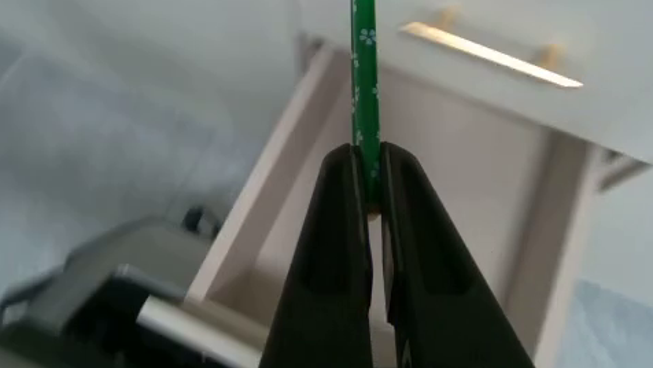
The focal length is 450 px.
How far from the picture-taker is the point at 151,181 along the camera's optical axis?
1012 mm

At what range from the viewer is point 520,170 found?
1.960ft

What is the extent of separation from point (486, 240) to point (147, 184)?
0.75 m

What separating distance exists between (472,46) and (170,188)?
2.669ft

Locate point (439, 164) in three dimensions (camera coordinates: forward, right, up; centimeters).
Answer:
(61.4, 15.5, 2.7)

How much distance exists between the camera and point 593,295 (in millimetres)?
890

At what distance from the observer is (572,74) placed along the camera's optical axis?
334 millimetres

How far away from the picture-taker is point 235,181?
989 mm

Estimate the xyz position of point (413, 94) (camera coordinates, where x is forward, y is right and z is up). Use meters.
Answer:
(0.626, 0.122, 0.127)

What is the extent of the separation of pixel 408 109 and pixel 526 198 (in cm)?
19.9

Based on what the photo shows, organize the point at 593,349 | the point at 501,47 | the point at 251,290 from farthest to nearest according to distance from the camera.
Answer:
the point at 593,349 > the point at 251,290 > the point at 501,47

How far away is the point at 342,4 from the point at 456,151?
0.31 m

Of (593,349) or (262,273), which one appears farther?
(593,349)

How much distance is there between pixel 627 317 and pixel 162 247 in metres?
0.90

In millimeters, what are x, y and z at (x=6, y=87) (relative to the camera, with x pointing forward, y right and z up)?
(1093, -780, 236)

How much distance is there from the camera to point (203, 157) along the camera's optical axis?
1.00 metres

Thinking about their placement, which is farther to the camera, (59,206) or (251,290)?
(59,206)

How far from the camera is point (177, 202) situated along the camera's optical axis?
39.25 inches

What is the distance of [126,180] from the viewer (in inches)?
40.12

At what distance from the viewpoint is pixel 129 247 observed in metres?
0.77

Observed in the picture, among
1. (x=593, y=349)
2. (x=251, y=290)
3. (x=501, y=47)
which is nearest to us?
(x=501, y=47)

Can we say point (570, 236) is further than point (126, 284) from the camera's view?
No

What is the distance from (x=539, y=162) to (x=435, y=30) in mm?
330
